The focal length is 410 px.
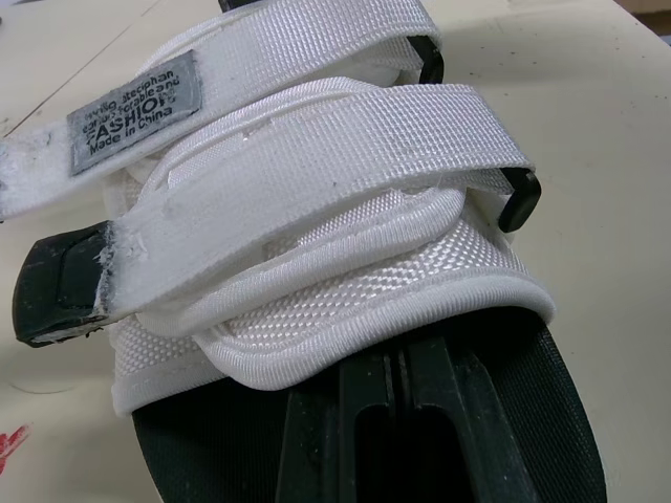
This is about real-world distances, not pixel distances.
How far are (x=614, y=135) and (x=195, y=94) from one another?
0.494 ft

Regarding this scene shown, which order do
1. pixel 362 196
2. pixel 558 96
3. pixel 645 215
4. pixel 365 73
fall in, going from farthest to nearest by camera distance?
pixel 558 96, pixel 645 215, pixel 365 73, pixel 362 196

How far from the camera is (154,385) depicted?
79 mm

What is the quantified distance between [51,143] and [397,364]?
0.088 meters

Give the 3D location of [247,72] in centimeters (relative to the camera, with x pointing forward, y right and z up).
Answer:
(8.6, -1.9, 3.8)

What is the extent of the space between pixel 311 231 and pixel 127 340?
4.7 cm

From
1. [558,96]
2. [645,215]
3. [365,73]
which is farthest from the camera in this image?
[558,96]

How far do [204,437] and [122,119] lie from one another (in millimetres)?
68

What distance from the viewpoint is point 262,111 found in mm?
79

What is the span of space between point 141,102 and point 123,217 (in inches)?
1.10

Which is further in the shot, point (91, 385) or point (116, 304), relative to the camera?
point (91, 385)

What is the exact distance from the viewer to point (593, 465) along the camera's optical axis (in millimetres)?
70

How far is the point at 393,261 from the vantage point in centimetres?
6.4

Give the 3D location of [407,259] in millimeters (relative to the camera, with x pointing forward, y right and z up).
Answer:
(64, 11, -1)

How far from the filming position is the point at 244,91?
8.3 cm

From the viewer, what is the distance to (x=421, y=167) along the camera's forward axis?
6.5 centimetres

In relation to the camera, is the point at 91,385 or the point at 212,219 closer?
the point at 212,219

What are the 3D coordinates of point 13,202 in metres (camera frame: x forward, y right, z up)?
(0.084, -0.067, 0.010)

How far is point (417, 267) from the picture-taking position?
6.4 centimetres

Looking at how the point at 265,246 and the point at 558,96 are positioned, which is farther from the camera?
the point at 558,96

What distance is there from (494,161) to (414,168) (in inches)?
0.59

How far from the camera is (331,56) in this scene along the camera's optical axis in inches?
3.26

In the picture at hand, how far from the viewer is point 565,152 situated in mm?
150
